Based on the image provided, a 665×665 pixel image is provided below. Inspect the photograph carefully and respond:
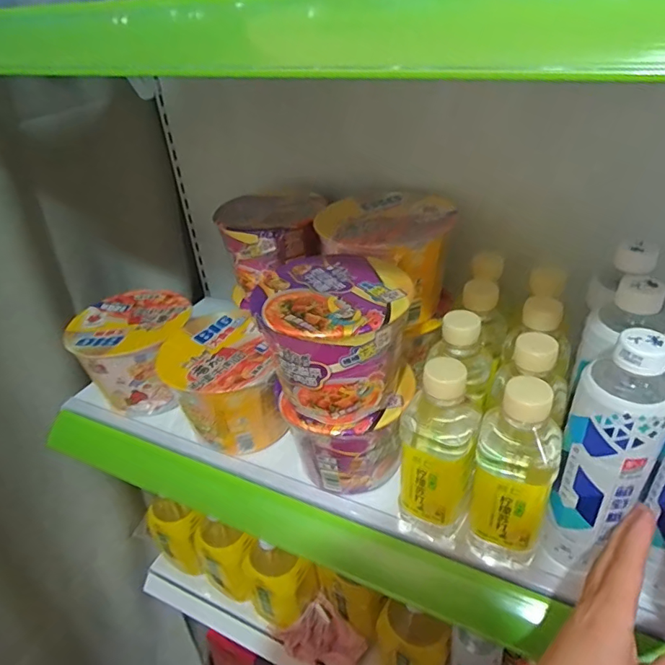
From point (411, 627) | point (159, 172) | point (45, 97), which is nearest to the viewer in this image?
point (45, 97)

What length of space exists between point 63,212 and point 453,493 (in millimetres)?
593

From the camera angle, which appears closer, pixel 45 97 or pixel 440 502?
pixel 440 502

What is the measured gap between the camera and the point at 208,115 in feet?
2.449

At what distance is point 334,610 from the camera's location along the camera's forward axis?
2.414 ft

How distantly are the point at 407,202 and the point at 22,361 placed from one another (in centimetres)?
53.4

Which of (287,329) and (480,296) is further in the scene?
(480,296)

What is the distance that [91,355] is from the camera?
1.770ft

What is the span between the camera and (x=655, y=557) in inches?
14.05

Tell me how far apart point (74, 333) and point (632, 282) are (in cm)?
57.4

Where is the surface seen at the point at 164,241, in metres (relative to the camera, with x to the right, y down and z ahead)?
(-0.268, -0.145, 0.765)

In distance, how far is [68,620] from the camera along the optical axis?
796 millimetres

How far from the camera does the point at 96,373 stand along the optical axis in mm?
557

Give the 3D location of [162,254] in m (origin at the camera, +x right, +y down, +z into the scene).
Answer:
(-0.273, -0.126, 0.773)

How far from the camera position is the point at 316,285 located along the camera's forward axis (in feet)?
1.360

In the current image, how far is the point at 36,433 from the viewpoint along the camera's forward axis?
0.677m

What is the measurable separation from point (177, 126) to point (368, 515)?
59.4cm

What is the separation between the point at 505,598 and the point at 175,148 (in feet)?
2.296

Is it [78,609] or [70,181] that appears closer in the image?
[70,181]

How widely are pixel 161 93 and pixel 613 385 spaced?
64.5 cm

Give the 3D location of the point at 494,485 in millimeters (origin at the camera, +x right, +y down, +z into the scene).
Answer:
(124, 117, 368)

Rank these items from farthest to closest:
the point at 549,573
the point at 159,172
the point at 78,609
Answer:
1. the point at 78,609
2. the point at 159,172
3. the point at 549,573

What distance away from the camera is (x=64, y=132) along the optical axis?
0.600 metres
